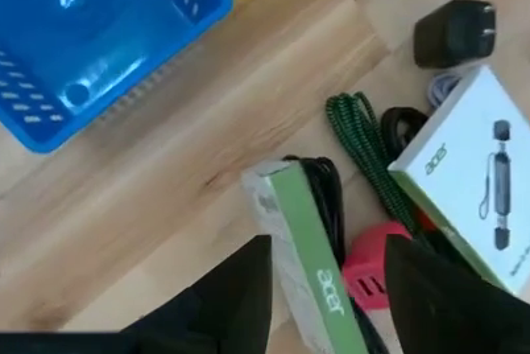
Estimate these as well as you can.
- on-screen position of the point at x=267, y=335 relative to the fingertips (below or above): below
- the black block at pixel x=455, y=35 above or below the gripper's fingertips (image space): above
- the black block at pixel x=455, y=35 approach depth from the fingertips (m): 0.160
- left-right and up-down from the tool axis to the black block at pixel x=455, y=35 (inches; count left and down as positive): [-3.2, -2.0]
